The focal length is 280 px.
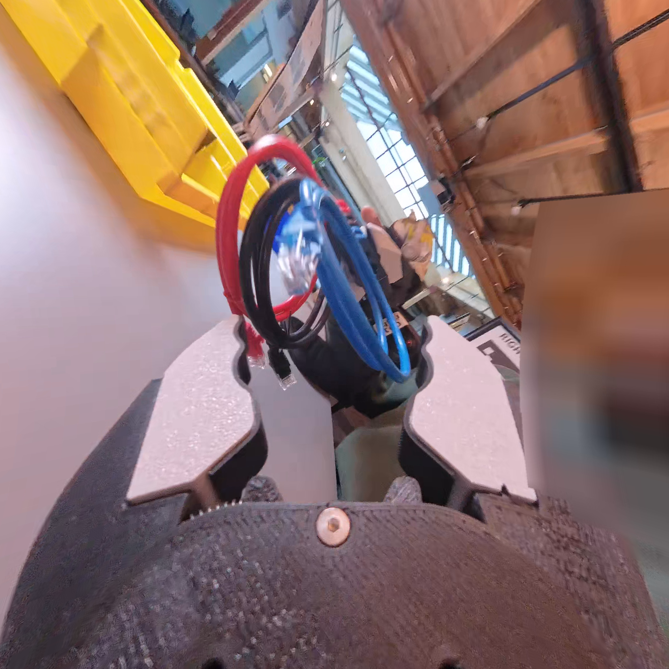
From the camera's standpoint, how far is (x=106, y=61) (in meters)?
0.265

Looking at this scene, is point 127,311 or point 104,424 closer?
point 104,424

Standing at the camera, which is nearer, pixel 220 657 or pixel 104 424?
pixel 220 657

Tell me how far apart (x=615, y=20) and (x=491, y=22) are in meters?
1.358

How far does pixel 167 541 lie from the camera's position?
0.048 m

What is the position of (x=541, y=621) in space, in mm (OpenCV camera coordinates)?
(30, 41, 40)

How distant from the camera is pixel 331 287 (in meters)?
0.114

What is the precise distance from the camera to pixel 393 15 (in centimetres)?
392.5

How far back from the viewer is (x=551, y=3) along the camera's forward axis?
231.8cm

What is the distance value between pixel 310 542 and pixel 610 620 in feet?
0.156

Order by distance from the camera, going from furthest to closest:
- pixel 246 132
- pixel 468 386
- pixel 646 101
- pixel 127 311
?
pixel 646 101, pixel 246 132, pixel 127 311, pixel 468 386

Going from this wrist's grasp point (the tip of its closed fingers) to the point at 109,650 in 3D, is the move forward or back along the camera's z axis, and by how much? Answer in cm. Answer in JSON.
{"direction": "back", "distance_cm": 10.7}

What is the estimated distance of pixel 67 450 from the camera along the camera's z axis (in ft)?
0.386

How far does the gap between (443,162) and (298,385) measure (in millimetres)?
5525

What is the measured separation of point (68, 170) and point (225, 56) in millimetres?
6115

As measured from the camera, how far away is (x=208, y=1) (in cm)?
381.5

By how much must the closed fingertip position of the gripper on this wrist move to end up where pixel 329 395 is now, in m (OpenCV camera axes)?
(-0.007, 0.105, 0.300)

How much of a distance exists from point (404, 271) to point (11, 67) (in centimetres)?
39.0

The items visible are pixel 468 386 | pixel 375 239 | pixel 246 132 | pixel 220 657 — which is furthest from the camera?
pixel 246 132

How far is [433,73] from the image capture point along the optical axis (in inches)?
160.14

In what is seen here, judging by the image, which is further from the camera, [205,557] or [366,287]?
[366,287]

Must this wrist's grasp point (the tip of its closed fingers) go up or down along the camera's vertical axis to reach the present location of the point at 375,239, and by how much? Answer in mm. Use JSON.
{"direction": "up", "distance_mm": 77}

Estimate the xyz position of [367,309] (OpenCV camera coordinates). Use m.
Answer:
(0.039, -0.030, 0.339)

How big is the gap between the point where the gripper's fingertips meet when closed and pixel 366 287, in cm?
6.5

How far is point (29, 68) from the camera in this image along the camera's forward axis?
25.6 centimetres

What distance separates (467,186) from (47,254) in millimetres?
5668

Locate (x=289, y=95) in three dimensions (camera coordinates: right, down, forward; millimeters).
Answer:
(-177, -938, 1101)
